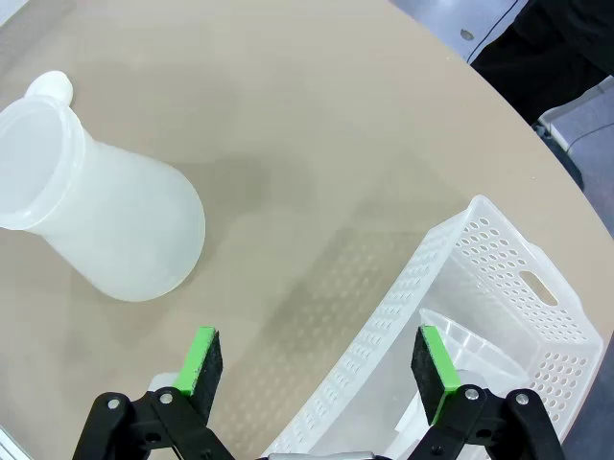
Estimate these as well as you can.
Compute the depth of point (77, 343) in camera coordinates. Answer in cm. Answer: 22.3 cm
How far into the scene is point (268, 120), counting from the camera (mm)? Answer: 272 mm
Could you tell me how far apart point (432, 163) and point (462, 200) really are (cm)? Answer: 4.4 cm
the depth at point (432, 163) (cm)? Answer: 29.4 cm
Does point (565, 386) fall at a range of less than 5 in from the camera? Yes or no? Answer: no
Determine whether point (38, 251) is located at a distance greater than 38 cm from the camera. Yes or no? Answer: no
